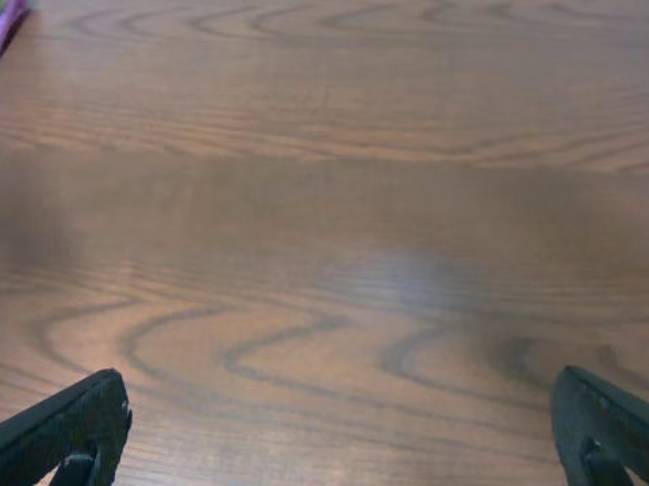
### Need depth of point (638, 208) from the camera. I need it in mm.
The depth of point (638, 208) is 403 millimetres.

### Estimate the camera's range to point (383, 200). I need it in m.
The z-distance from the camera to point (383, 200) is 0.441 metres.

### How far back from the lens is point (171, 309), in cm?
The z-distance from the camera to point (171, 309) is 40.9 centimetres.

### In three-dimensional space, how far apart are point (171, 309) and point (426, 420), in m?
The distance of point (171, 309) from point (426, 420) is about 0.244 metres.

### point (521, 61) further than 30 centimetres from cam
yes

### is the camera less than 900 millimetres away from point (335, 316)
yes

